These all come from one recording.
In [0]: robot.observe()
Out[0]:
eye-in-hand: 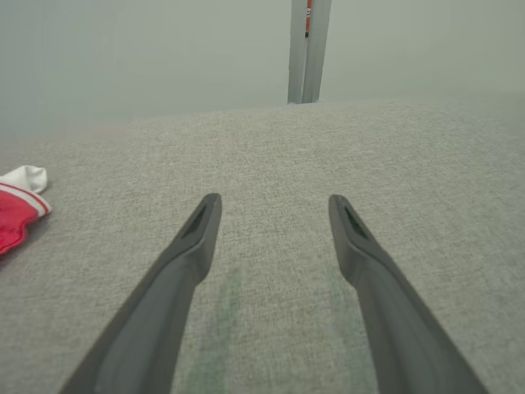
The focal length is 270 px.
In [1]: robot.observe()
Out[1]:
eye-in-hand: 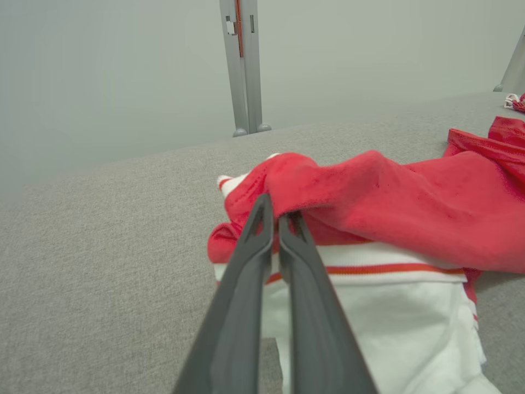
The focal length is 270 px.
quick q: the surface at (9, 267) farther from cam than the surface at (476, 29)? No.
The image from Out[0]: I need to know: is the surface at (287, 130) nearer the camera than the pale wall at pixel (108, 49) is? Yes.
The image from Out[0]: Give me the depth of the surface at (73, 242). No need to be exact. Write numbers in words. Fifteen centimetres.
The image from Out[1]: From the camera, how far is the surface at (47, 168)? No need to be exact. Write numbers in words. Sixty-one centimetres.
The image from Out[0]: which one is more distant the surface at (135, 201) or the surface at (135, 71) The surface at (135, 71).
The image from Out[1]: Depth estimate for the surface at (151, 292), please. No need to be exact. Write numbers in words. Twenty-one centimetres.
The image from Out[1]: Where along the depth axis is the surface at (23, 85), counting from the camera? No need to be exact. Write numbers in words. Fifty centimetres.
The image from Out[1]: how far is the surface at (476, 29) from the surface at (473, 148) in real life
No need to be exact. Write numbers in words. Seventy-nine centimetres.
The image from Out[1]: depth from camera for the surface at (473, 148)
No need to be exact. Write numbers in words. Twenty-nine centimetres.
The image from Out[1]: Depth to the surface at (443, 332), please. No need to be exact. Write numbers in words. Thirteen centimetres.
